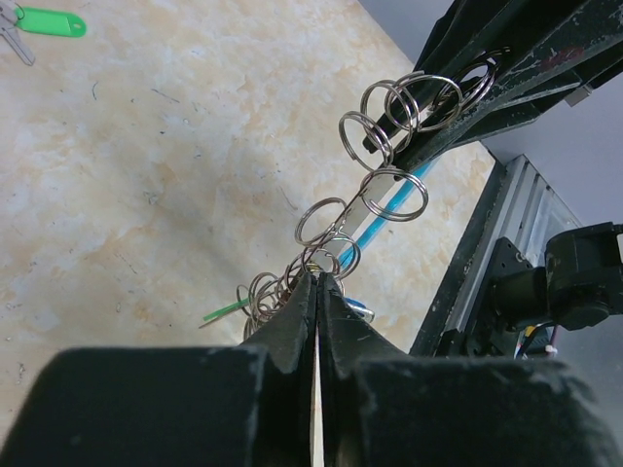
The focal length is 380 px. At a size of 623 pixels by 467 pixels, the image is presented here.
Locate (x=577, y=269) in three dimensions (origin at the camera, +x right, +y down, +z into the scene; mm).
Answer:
(246, 33, 355)

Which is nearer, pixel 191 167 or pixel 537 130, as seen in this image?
pixel 191 167

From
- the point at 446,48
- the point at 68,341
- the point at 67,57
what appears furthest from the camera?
the point at 67,57

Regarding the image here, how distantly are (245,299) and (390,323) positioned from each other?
0.15 metres

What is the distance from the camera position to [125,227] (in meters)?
0.28

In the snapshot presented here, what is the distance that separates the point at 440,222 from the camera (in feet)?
1.55

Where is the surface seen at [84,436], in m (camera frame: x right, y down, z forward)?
(-0.018, 0.016, 0.030)

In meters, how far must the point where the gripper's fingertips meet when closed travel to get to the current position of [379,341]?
0.07

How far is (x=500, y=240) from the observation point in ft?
1.69

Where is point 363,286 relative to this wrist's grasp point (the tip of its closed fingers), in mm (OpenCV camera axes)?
(45, 32, 225)

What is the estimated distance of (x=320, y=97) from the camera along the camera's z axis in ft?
1.44

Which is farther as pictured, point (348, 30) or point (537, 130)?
point (537, 130)

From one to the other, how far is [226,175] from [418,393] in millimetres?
326

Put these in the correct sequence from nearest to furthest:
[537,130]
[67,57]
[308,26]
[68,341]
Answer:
1. [68,341]
2. [67,57]
3. [308,26]
4. [537,130]

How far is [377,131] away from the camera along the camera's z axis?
0.430ft

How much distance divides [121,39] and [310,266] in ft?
1.01

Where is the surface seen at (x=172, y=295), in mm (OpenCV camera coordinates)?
(-106, 45, 279)

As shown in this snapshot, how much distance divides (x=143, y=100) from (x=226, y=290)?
0.579 ft

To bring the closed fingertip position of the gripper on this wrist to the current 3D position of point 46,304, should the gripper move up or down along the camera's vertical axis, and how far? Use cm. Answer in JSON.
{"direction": "down", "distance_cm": 2.5}

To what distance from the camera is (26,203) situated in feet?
0.82

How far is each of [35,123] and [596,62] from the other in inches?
13.08

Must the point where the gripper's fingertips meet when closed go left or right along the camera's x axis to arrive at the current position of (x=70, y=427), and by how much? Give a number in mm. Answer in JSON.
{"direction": "left", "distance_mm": 21}

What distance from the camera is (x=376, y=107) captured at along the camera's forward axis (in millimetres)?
488

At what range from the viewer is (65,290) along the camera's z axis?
0.804 feet

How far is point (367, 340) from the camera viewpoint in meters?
0.08

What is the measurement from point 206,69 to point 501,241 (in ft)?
1.39

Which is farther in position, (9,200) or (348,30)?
(348,30)
